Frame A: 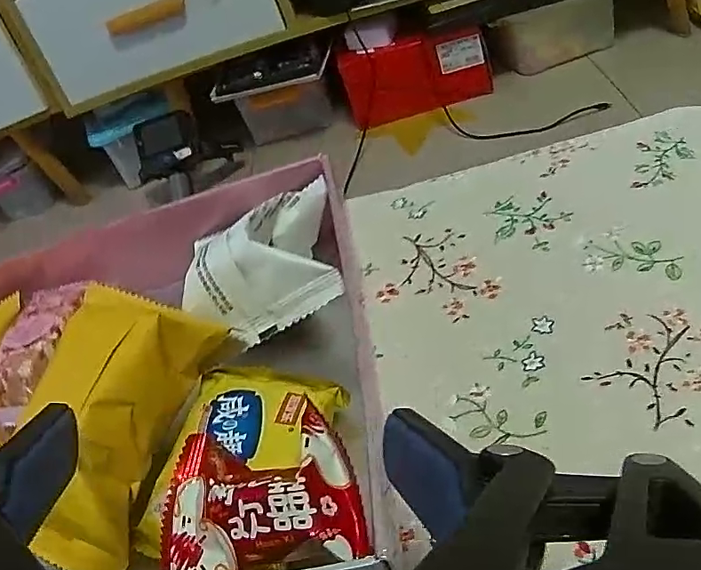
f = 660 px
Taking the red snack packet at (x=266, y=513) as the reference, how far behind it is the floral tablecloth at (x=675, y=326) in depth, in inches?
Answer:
2.7 inches.
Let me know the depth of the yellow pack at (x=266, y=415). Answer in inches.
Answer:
8.9 inches.
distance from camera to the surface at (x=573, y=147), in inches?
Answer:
13.1 inches.
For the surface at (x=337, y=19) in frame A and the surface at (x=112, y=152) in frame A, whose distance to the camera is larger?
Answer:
The surface at (x=112, y=152) in frame A.
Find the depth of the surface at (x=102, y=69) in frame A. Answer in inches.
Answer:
35.8 inches.
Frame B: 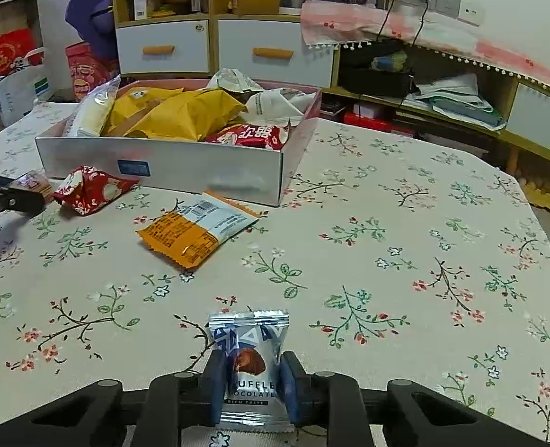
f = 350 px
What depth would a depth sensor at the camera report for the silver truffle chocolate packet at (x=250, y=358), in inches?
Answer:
4.8 inches.
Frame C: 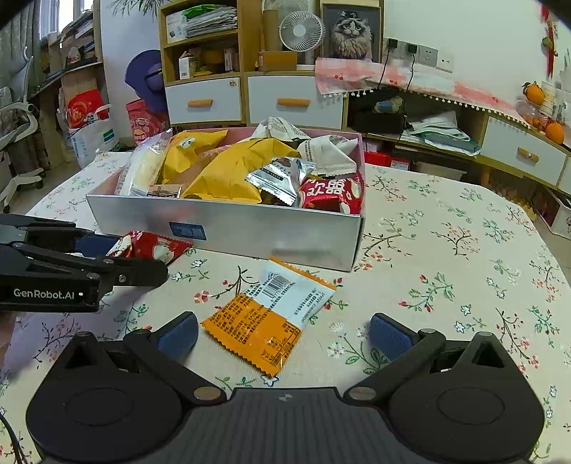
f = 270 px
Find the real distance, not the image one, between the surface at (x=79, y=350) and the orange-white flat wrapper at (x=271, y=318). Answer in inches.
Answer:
3.9 inches.
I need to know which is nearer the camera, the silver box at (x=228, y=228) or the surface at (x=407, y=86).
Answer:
The silver box at (x=228, y=228).
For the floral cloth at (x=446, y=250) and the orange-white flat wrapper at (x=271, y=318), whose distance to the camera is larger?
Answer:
The floral cloth.
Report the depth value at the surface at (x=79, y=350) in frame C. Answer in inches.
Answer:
2.6 inches.
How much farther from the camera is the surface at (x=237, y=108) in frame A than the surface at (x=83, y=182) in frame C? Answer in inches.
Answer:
27.4 inches.
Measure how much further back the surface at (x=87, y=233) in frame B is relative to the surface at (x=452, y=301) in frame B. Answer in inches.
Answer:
1.2 inches.
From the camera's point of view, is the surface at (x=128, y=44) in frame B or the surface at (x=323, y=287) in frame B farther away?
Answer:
The surface at (x=128, y=44) in frame B.
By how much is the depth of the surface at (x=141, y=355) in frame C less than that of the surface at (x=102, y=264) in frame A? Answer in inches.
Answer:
10.1 inches.
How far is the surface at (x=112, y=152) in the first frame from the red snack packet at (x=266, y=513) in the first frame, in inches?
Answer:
38.8 inches.
